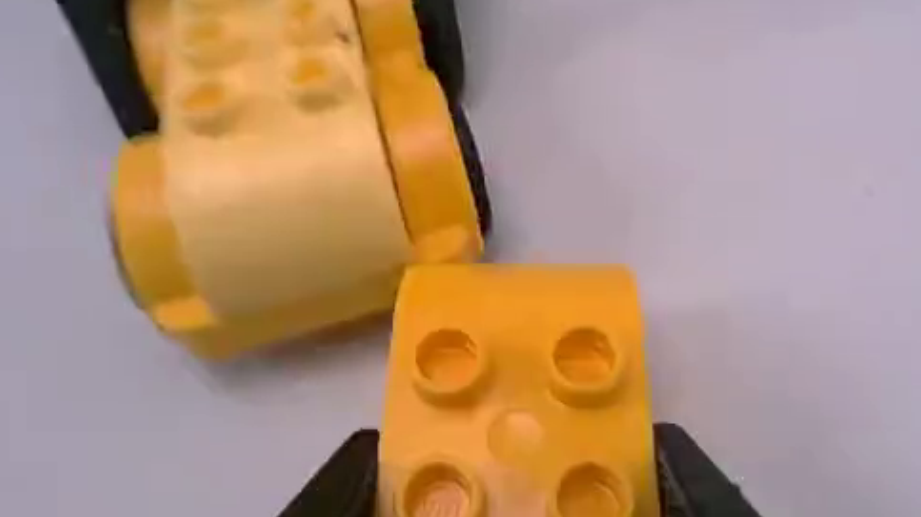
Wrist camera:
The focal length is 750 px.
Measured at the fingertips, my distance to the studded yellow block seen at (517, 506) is 9 millimeters.
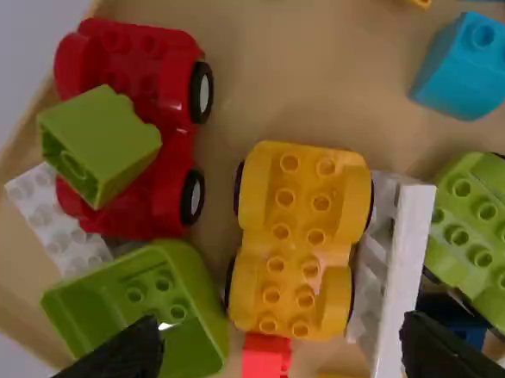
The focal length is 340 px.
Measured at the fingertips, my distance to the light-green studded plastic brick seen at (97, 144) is 93 millimeters.
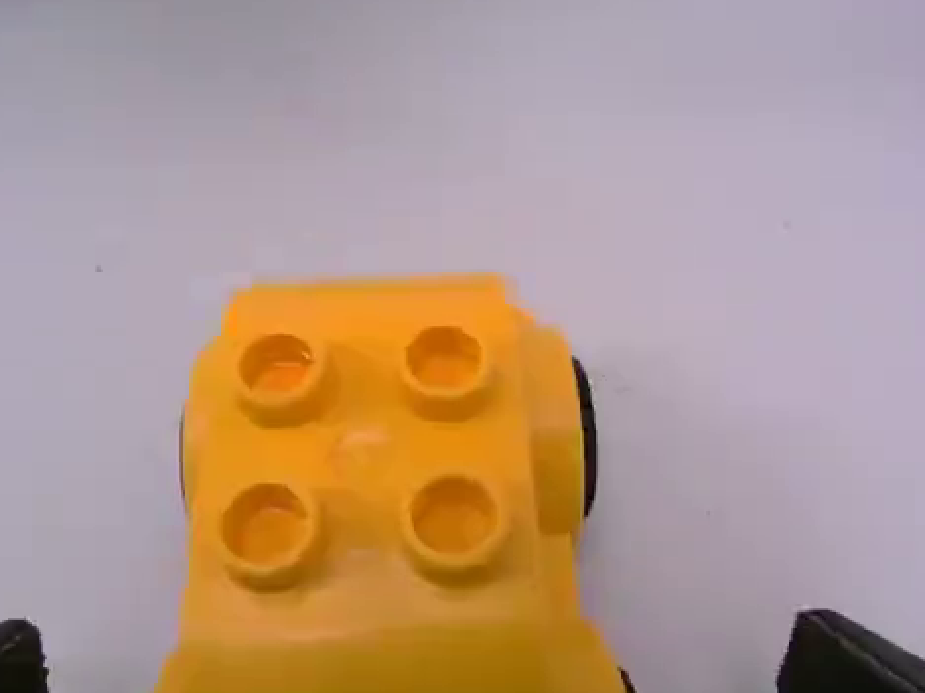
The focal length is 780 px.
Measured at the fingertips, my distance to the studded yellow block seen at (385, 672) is 23 millimeters.
